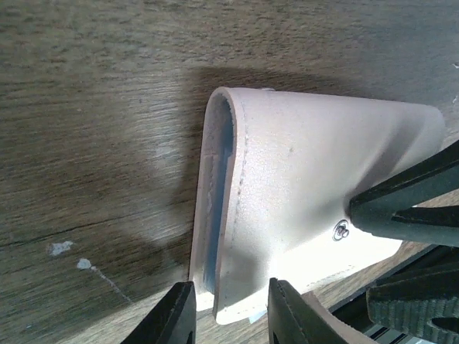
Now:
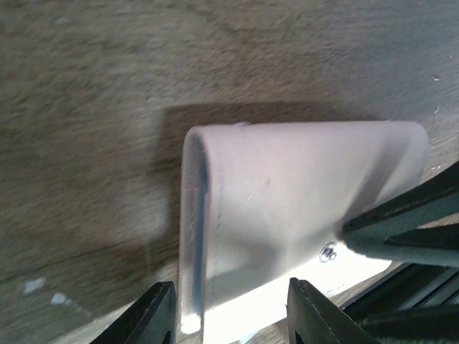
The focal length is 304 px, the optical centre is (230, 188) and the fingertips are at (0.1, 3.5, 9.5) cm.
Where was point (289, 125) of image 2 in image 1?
[314, 95]
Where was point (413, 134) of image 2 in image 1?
[429, 116]
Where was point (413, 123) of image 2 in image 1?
[431, 106]
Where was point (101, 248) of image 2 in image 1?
[129, 214]
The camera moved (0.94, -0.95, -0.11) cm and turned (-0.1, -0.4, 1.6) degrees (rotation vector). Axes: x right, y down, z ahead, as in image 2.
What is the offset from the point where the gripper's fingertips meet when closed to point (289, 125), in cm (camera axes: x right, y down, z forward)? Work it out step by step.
Same point in image 1: (314, 95)
Lens distortion: small
Corrected for the turn = (314, 95) rotated by (0.1, 0.4, -1.6) degrees = (314, 92)
Shift in y = 92 - 125 = -33 px
Pixels from centre = 92 - 188 = -96 px
Depth = (focal length * move down - pixels from centre * move ahead) / shift = (304 * (-0.95) - (-96) * (-0.11)) / (-33) = (-288.8 - 10.56) / (-33) = -299.36 / (-33) = 9.1 cm
Right of the camera = (x - centre x) * depth / focal length = (289 - 230) * 9.1 / 304 = 1.8 cm
Down from the camera = (y - centre y) * depth / focal length = (125 - 188) * 9.1 / 304 = -1.9 cm
From the fingertips = (right, down, depth) - fingertips = (1.8, -1.9, 9.1) - (0.1, 3.5, 9.5) = (1.7, -5.4, -0.4) cm
Between the fingers? no
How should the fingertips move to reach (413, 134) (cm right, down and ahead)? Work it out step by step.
Same point in image 1: (429, 116)
Lens distortion: small
Corrected for the turn = (429, 116) rotated by (0.1, 0.4, -1.6) degrees = (430, 110)
Shift in y = 110 - 134 = -24 px
Pixels from centre = 110 - 188 = -78 px
Depth = (focal length * move down - pixels from centre * move ahead) / shift = (304 * (-0.95) - (-78) * (-0.11)) / (-24) = (-288.8 - 8.58) / (-24) = -297.38 / (-24) = 12.4 cm
Right of the camera = (x - centre x) * depth / focal length = (413 - 230) * 12.4 / 304 = 7.5 cm
Down from the camera = (y - centre y) * depth / focal length = (134 - 188) * 12.4 / 304 = -2.2 cm
From the fingertips = (right, down, depth) - fingertips = (7.5, -2.2, 12.4) - (0.1, 3.5, 9.5) = (7.4, -5.7, 2.9) cm
Between the fingers? no
